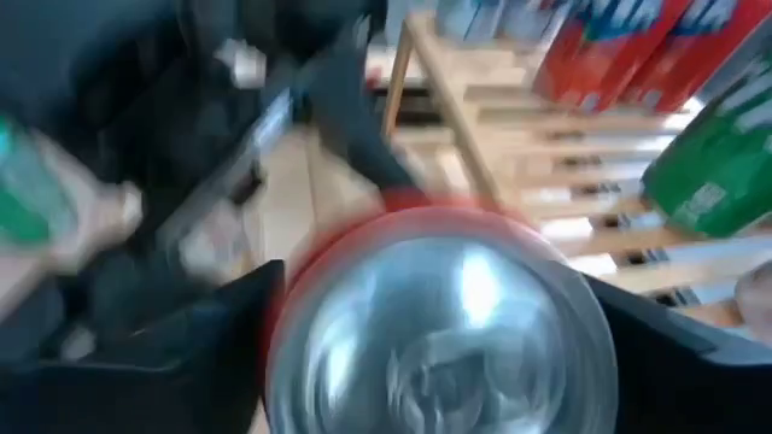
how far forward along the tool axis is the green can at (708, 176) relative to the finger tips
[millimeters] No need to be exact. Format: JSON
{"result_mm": 114}
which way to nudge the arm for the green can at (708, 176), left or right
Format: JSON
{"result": "right"}
